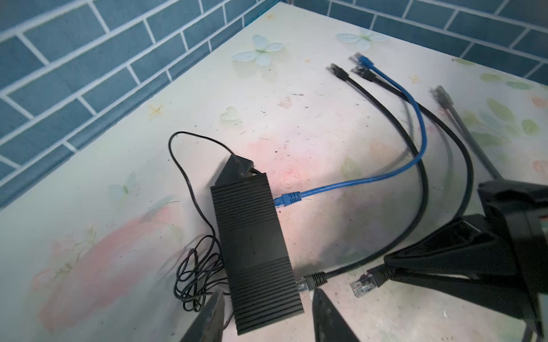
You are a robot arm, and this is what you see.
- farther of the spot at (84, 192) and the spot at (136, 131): the spot at (136, 131)
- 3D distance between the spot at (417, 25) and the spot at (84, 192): 74.6cm
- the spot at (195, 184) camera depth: 28.0cm
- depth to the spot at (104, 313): 21.2cm
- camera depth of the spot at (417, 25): 45.8cm
